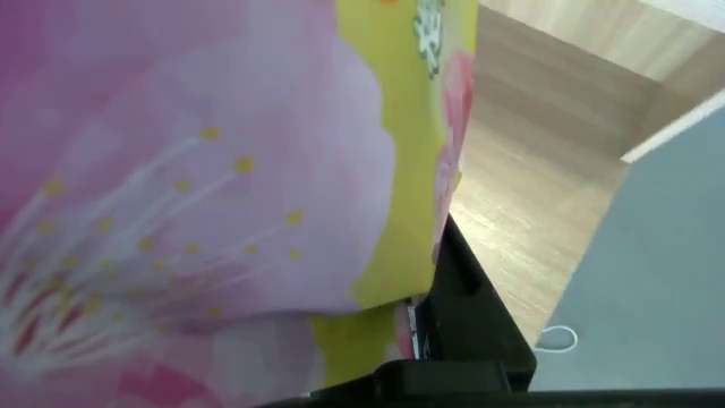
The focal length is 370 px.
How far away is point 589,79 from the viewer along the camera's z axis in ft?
1.90

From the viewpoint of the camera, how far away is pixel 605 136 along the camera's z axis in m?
0.55

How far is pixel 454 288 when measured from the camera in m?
0.08

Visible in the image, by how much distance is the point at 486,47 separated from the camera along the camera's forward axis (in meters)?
0.60

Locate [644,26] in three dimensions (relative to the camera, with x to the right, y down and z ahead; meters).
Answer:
(0.368, -0.232, 0.475)

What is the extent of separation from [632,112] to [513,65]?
0.617 ft

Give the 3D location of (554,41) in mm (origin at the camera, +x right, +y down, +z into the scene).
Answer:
(304, -256, 575)

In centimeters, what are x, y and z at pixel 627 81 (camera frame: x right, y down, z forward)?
(40.0, -18.6, 55.0)

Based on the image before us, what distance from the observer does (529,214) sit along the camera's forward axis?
1.747ft

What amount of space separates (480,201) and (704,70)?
28.5cm

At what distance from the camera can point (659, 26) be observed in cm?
46.4

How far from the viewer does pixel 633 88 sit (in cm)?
54.9

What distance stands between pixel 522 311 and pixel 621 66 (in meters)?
0.39

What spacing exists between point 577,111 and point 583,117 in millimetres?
13

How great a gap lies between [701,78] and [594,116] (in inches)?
6.25

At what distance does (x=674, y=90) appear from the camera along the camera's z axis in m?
0.45

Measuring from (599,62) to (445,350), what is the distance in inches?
25.36

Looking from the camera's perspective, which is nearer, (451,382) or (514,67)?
(451,382)

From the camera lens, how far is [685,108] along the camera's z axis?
1.361 ft

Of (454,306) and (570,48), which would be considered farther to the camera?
(570,48)
